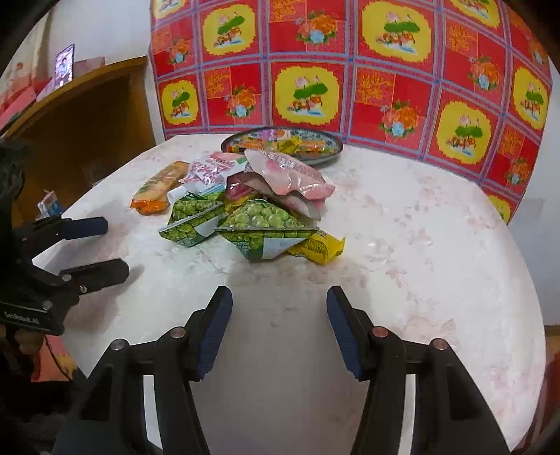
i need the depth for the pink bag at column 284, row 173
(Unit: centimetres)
14.2 cm.

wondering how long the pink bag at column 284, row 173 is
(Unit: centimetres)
Maybe 6.4 cm.

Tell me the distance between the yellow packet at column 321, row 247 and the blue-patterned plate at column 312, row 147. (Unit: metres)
The distance is about 0.159 m.

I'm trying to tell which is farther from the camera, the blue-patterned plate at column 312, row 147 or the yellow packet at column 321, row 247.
The blue-patterned plate, I'd say.

